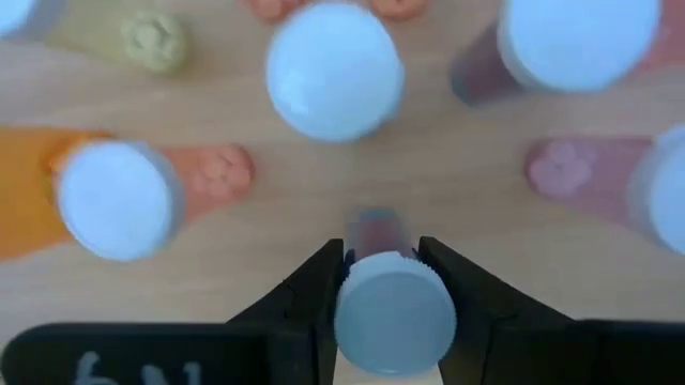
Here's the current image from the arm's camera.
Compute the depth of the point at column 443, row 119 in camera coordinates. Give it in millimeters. 124 millimeters
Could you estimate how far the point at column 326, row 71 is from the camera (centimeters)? 6.5 centimeters
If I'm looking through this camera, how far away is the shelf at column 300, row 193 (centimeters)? 12.9 centimeters
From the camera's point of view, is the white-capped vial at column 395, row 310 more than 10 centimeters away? Nope
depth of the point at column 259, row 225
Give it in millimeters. 132 millimeters
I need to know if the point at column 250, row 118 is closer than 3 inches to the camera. Nope
